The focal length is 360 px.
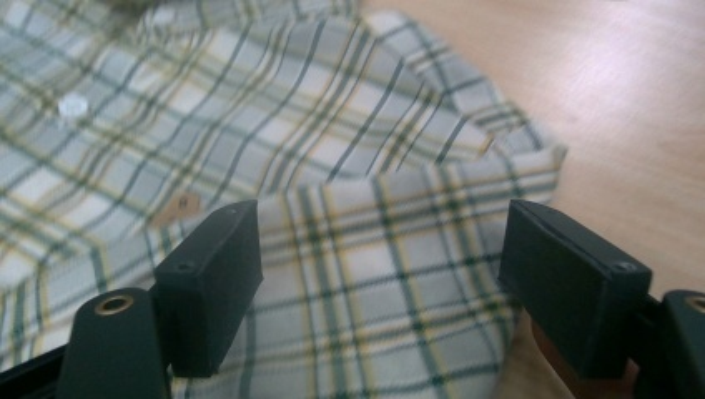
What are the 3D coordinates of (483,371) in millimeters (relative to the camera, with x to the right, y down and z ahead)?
(32, 42, 87)

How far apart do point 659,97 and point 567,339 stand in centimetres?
12.7

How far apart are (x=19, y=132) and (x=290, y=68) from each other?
110mm

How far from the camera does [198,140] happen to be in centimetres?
13.8

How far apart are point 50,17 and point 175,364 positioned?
0.674 feet

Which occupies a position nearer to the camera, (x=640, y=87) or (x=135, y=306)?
(x=135, y=306)

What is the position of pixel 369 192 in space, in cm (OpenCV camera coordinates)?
(0.6, -0.2, 11.9)

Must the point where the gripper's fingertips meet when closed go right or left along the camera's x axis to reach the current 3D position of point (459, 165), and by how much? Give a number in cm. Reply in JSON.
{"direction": "right", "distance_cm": 2.7}

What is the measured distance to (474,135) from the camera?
0.13m

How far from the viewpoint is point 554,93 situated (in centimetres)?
14.3

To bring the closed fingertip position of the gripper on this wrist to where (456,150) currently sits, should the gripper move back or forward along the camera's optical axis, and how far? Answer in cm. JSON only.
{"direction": "forward", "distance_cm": 1.8}

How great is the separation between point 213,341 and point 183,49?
0.14 m

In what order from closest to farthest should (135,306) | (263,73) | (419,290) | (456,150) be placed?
1. (135,306)
2. (419,290)
3. (456,150)
4. (263,73)

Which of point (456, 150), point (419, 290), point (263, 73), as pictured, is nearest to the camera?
point (419, 290)

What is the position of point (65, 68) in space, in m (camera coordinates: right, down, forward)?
(-0.128, -0.058, 0.161)

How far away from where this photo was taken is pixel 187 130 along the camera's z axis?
0.461 ft

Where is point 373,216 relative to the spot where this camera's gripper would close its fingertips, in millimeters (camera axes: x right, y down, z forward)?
(-2, -1, 2)

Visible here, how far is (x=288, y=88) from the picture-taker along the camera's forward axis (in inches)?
5.89

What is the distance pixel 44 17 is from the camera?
181 mm

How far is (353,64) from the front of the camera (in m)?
0.15

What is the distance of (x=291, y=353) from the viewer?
96 millimetres

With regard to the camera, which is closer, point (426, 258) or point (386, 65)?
point (426, 258)

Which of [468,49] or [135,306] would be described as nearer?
[135,306]

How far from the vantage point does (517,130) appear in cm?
12.9

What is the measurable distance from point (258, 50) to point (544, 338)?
5.86 inches

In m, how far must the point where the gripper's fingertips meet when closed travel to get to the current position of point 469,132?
0.05

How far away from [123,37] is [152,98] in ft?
0.16
